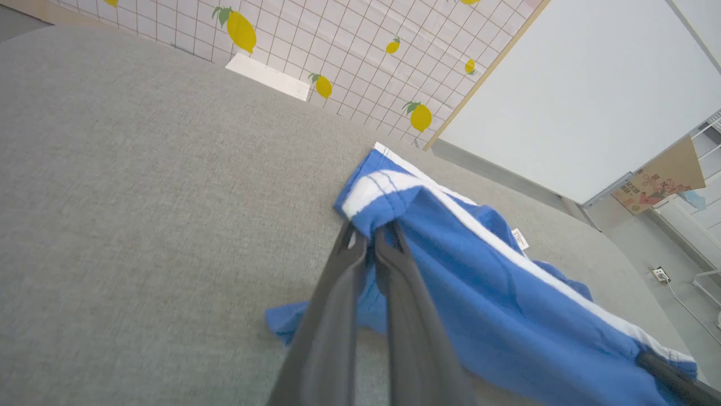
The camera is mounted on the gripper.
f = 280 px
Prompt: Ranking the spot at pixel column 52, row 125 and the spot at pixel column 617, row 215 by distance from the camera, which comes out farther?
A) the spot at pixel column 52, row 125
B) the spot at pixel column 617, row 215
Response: B) the spot at pixel column 617, row 215

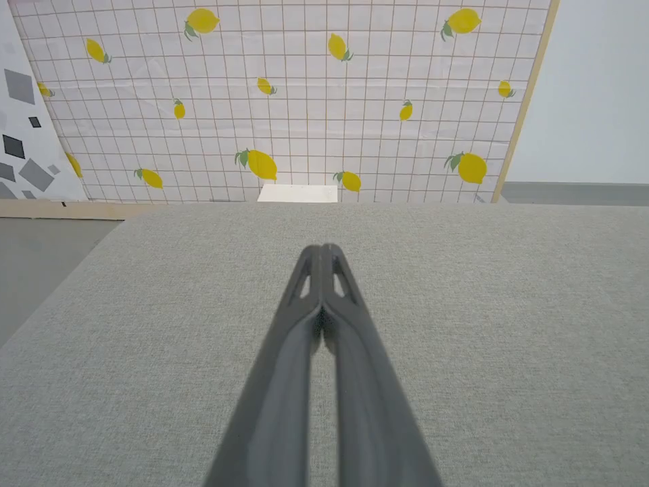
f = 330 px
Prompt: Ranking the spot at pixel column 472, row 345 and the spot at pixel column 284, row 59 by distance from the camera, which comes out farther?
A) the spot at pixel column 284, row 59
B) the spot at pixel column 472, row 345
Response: A) the spot at pixel column 284, row 59

